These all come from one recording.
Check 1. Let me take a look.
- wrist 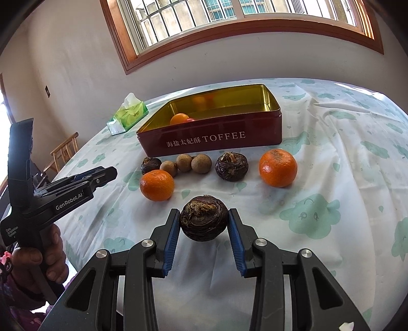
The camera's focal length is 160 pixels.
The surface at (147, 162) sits 22.3 centimeters from the camera.
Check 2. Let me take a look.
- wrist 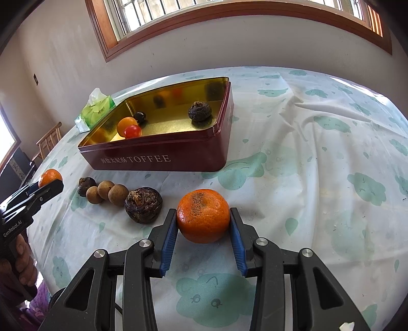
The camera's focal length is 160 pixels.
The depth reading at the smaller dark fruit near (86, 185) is 17.6 centimeters.
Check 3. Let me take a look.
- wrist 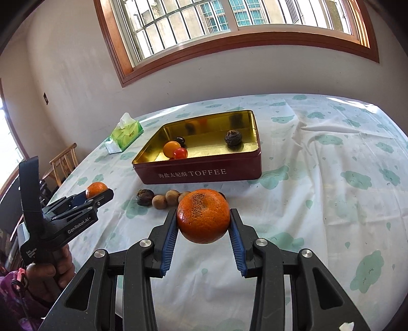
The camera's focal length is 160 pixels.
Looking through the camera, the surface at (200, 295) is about 12.9 centimeters away.
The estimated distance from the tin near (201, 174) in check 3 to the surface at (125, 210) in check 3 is 15.6 centimeters.
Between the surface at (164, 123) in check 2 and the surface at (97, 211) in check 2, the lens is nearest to the surface at (97, 211) in check 2.
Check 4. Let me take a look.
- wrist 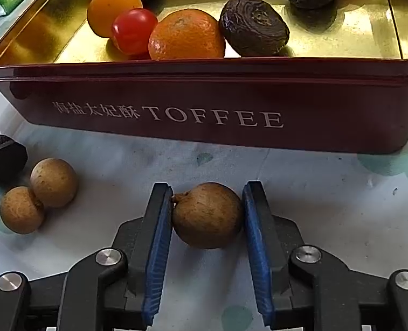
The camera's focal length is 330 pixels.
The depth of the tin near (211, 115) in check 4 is 13.2 centimeters.
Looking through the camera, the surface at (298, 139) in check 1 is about 19.7 centimeters away.
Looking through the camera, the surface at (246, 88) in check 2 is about 30.3 centimeters away.
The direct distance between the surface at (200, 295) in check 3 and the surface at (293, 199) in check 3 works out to 16.5 centimeters.
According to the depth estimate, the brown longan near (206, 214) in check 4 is 11.3 centimeters from the camera.
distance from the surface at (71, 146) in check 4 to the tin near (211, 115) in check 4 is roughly 9.0 centimeters
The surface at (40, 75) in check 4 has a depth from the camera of 14.6 centimeters.
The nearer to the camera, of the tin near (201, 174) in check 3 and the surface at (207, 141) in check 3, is the tin near (201, 174) in check 3.
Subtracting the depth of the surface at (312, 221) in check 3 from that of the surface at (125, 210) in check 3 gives 11.3 centimeters.
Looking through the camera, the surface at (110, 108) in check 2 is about 43.2 centimeters away.
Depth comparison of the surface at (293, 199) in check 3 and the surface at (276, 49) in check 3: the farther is the surface at (276, 49) in check 3.
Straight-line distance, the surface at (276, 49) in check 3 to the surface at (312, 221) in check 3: 69.6 centimeters.
